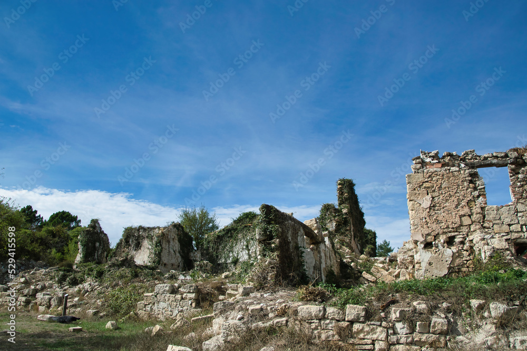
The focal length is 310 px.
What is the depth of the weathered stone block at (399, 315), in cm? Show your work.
Edge pixels: (391, 309), (410, 309)
Physical size ≈ 34.7 cm
Size in the image = 410 - 391 = 19 px
Distance from the camera = focal length × physical size / size in the image = 310 × 34.7 / 19 = 566.2 cm
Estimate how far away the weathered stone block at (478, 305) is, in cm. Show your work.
Edge pixels: (469, 303), (485, 303)
Physical size ≈ 27.7 cm
Size in the image = 485 - 469 = 16 px
Distance from the camera = focal length × physical size / size in the image = 310 × 27.7 / 16 = 536.7 cm
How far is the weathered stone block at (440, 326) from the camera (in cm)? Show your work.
Edge pixels: (430, 326), (448, 325)
Physical size ≈ 31.0 cm
Size in the image = √((448 - 430)² + (326 - 325)²) = 18 px
Distance from the camera = focal length × physical size / size in the image = 310 × 31.0 / 18 = 533.9 cm
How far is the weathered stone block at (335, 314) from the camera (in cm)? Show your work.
Edge pixels: (325, 312), (345, 316)
Physical size ≈ 39.3 cm
Size in the image = √((345 - 325)² + (316 - 312)²) = 20 px
Distance from the camera = focal length × physical size / size in the image = 310 × 39.3 / 20 = 609.1 cm
